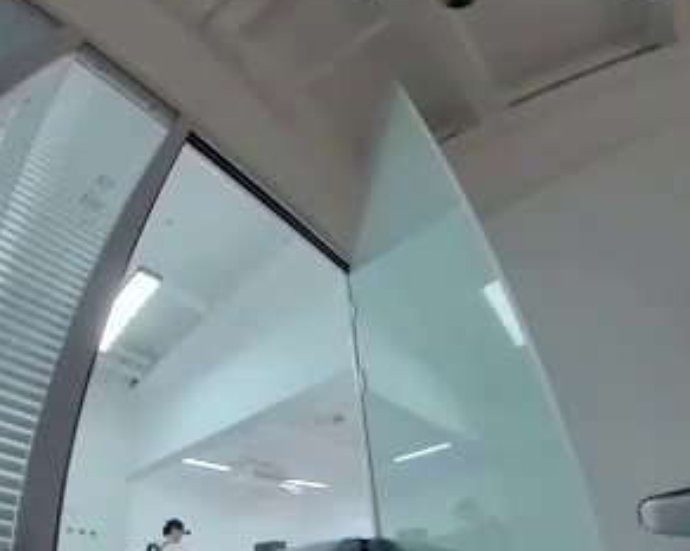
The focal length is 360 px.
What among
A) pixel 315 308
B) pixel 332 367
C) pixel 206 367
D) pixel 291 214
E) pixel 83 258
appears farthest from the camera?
pixel 206 367

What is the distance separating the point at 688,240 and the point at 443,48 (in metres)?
1.67

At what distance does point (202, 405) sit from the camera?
2545mm

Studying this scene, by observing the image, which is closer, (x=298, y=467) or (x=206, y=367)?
(x=298, y=467)

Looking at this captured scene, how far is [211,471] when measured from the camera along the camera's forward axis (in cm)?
265.2

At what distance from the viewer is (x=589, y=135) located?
1725mm

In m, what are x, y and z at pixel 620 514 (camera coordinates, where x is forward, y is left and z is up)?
(0.717, -0.823, -0.666)

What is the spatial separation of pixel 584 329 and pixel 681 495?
3.758ft

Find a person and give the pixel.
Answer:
(176, 542)

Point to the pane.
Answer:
(443, 400)

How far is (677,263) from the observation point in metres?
1.01

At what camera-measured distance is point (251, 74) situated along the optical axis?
179.0 cm

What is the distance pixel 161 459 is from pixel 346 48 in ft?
10.88

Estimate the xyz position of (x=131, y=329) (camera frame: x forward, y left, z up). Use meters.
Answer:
(3.221, 2.098, -0.452)

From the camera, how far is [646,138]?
1.37 m

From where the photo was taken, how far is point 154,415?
2.95m

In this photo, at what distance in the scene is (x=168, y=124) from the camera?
104.5 cm

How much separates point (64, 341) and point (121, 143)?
0.56m

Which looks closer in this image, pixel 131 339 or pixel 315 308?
pixel 315 308
